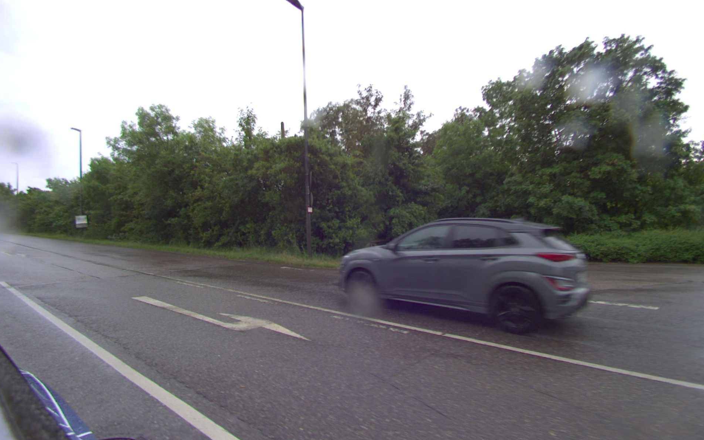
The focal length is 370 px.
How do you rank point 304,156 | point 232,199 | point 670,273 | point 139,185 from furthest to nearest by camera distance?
1. point 139,185
2. point 232,199
3. point 304,156
4. point 670,273

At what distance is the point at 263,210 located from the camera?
17.4m

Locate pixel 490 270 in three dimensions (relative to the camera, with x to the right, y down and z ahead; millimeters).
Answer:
(1918, 678, 5128)

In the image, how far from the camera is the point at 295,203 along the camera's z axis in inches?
595

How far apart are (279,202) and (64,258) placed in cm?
949

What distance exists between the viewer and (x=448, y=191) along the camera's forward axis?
80.4 feet

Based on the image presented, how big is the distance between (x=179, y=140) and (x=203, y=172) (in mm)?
5016

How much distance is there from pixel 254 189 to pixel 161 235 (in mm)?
12409

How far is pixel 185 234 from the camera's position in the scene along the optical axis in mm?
22124

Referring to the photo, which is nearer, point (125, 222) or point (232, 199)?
point (232, 199)

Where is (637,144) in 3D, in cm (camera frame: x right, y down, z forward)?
(1725, -444, 2251)

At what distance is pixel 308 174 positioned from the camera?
14.5m

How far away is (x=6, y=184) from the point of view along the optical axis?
6696 cm

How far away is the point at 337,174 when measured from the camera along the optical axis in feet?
51.1

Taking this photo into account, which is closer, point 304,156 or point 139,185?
point 304,156

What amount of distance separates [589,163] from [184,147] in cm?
2371

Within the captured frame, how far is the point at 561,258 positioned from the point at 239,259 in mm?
12940

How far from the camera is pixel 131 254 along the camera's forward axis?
16.7m

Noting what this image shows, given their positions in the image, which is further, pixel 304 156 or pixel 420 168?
pixel 420 168

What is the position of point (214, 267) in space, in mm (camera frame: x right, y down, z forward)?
(-4558, 1526, 12114)

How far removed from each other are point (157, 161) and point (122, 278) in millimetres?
14044

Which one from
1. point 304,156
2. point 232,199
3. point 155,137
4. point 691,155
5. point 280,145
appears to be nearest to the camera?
point 304,156

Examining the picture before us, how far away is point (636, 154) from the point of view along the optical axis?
22038 millimetres
